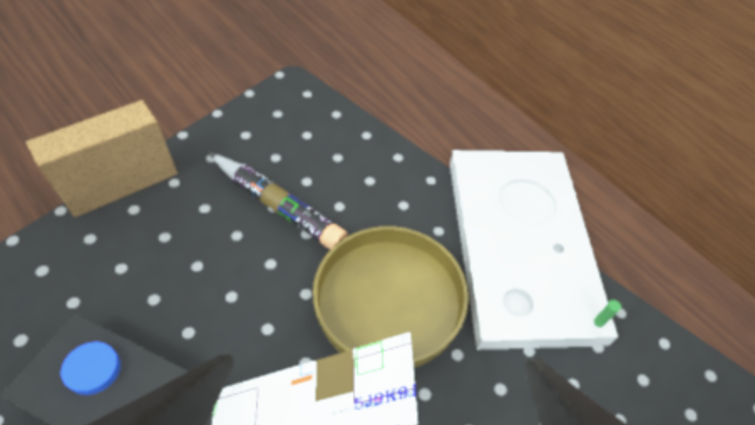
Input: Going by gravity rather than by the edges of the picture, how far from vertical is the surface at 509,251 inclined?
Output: 90°
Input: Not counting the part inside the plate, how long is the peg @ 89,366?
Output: 6 millimeters
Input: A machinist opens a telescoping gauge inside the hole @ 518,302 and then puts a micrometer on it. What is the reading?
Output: 21 millimeters
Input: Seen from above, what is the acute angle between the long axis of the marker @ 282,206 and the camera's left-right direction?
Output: 37°
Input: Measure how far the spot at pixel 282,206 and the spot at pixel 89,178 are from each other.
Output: 124 millimeters
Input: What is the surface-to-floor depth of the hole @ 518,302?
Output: 8 millimeters
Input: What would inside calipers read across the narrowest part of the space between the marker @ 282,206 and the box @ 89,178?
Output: 25 millimeters
